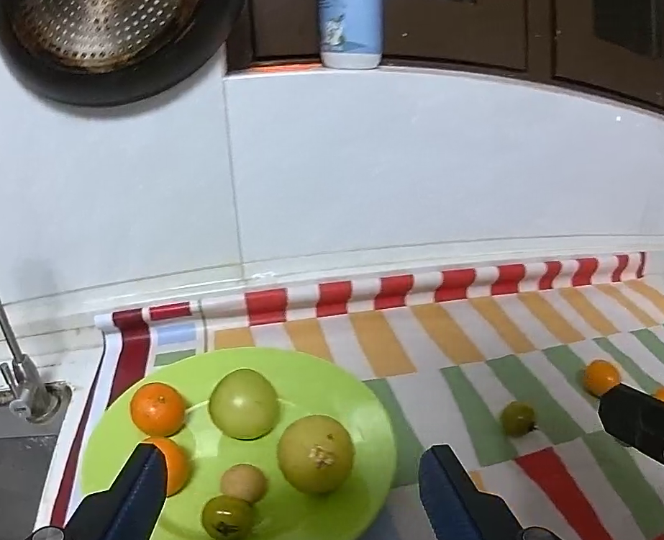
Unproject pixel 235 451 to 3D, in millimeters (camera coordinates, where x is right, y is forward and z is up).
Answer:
(-68, 289, -128)

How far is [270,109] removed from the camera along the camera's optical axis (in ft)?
1.265

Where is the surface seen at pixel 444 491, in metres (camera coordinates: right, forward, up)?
(0.028, 0.093, -0.051)

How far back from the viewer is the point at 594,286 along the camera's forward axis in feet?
1.756

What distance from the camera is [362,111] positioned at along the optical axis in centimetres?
40.7

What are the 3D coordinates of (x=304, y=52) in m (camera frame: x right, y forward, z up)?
(-0.024, 0.431, 0.233)

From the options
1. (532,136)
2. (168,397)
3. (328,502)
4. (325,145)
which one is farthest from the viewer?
(532,136)

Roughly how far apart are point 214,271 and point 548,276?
0.400 m

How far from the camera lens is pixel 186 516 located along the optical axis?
0.235 metres

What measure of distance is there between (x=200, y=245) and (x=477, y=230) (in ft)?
1.005

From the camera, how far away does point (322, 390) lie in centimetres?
33.6

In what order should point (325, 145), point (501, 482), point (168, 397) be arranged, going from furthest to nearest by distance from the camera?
point (325, 145)
point (168, 397)
point (501, 482)

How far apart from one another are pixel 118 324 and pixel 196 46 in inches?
10.86

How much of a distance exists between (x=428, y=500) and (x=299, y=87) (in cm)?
36.6

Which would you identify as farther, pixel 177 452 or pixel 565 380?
pixel 565 380

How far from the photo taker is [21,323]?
390mm

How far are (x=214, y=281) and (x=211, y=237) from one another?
0.048 metres

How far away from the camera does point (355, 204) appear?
17.55 inches

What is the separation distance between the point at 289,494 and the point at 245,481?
0.032m

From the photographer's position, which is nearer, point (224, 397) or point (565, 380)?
point (224, 397)

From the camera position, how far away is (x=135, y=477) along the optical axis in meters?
0.087

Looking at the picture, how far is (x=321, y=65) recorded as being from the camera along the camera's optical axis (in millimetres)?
418

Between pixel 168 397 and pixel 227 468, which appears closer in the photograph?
pixel 227 468
